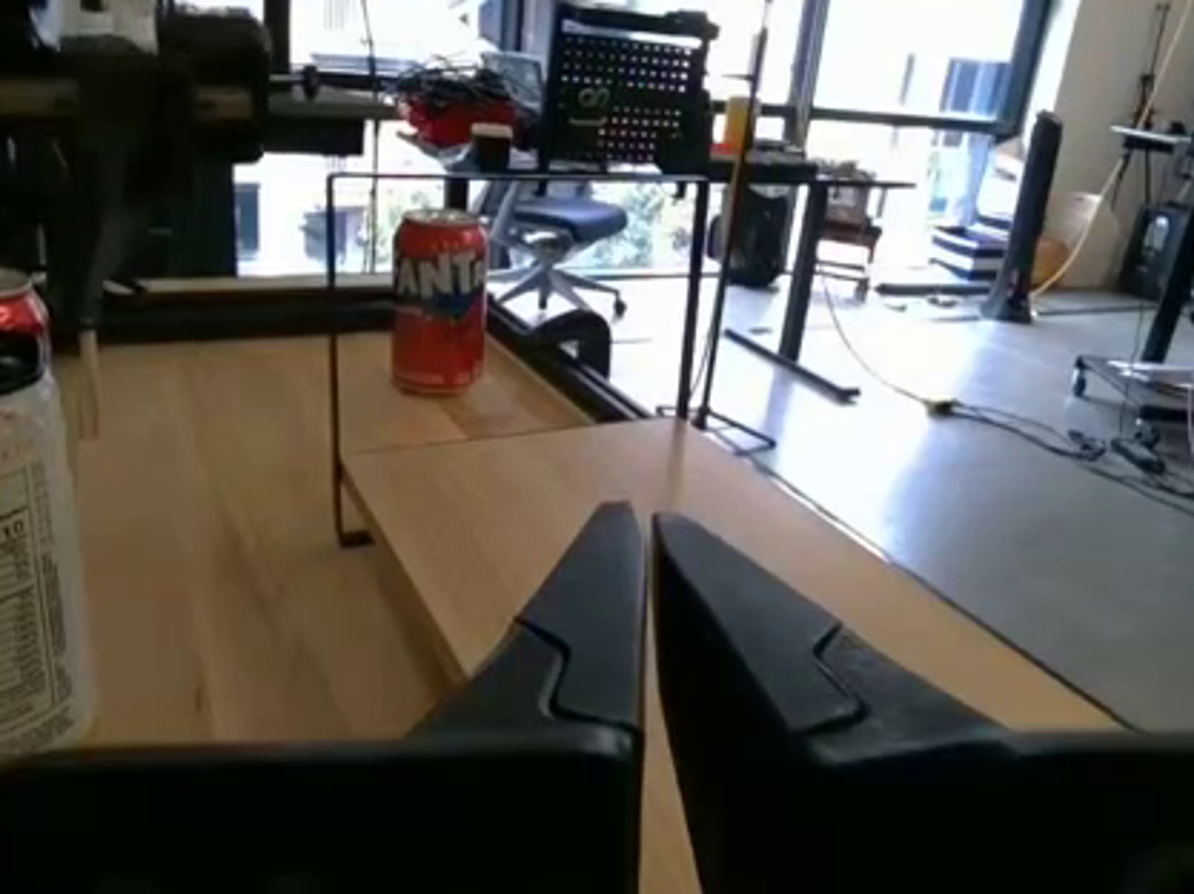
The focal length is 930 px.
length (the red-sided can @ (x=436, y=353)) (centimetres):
12.5
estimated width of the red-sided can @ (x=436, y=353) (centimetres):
6.0
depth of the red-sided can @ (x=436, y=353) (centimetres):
63.8
